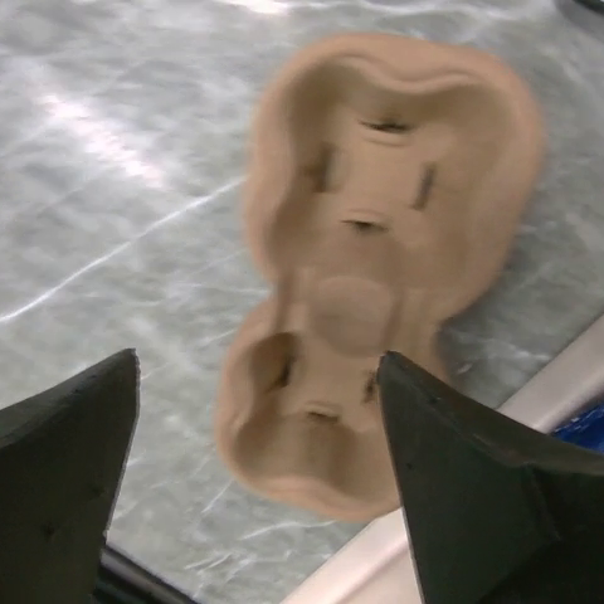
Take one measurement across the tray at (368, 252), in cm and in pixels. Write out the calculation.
Actual size ≈ 21.0 cm
Edges: (270, 497), (433, 43)
Apparent size = sqrt((433 - 270)^2 + (497 - 43)^2) = 482 px
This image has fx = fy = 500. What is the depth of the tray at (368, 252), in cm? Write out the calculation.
Depth = focal length * actual size / apparent size = 500 * 21.0 / 482 = 21.8 cm
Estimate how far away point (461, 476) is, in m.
0.084
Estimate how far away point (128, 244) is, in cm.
28.2
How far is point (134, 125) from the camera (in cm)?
25.7
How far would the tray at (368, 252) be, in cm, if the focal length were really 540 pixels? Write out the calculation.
Depth = focal length * actual size / apparent size = 540 * 21.0 / 482 = 23.5 cm
